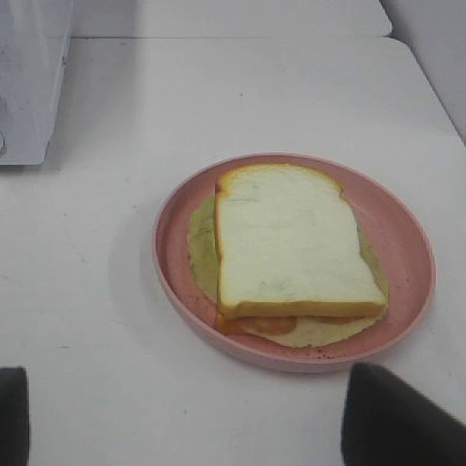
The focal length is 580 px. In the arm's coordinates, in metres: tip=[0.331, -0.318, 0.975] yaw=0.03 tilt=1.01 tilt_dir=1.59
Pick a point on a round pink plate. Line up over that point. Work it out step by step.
Round pink plate: pixel (402, 249)
Going straight down, the gripper lands: below the image
Gap right in the image ≈ 0.182 m
Gap up in the image ≈ 0.229 m
Image right, in the arm's axes = (cos(yaw), sin(yaw)) = (cos(0.03), sin(0.03)) = (1.000, 0.030)
Image up, in the arm's axes = (-sin(yaw), cos(yaw)) = (-0.030, 1.000)
Move = gap right × image right + gap up × image up = 0.182 × (1.000, 0.030) + 0.229 × (-0.030, 1.000) = (0.175, 0.234) m
New position = tip + move = (0.331, -0.318) + (0.175, 0.234) = (0.506, -0.084) m
Length of the move = √(0.175² + 0.234²) = 0.292 m
Lined up before the move (within 0.02 m)? 0.292 ≥ 0.02, so no
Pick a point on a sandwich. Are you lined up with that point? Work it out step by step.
Sandwich: pixel (286, 238)
Going straight down, the gripper lands: below the image
Gap right in the image ≈ 0.082 m
Gap up in the image ≈ 0.210 m
Image right, in the arm's axes = (cos(yaw), sin(yaw)) = (cos(0.03), sin(0.03)) = (1.000, 0.030)
Image up, in the arm's axes = (-sin(yaw), cos(yaw)) = (-0.030, 1.000)
Move = gap right × image right + gap up × image up = 0.082 × (1.000, 0.030) + 0.210 × (-0.030, 1.000) = (0.076, 0.212) m
New position = tip + move = (0.331, -0.318) + (0.076, 0.212) = (0.407, -0.106) m
Length of the move = √(0.076² + 0.212²) = 0.225 m
Lined up (within 0.02 m)? 0.225 ≥ 0.02, so no
